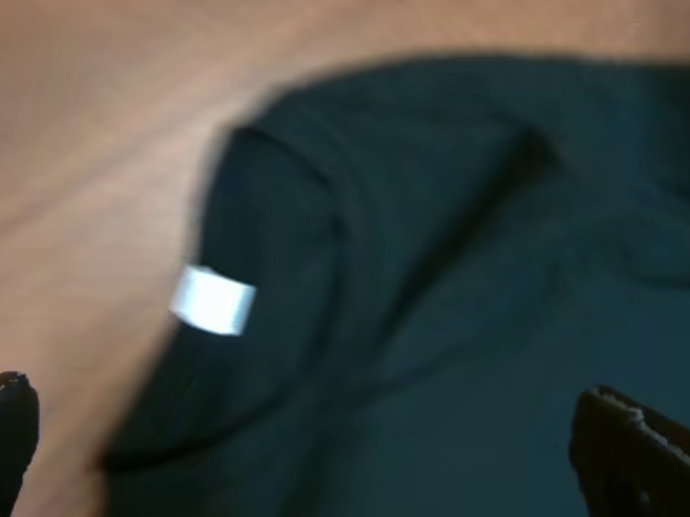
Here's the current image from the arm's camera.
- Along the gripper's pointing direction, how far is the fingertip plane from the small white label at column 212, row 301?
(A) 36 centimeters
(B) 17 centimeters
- (B) 17 centimeters
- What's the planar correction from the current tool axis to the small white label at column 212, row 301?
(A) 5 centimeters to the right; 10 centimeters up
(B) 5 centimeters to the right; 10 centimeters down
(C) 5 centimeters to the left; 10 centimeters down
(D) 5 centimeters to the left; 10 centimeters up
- (C) 5 centimeters to the left; 10 centimeters down
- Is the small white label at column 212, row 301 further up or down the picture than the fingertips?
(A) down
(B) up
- (B) up
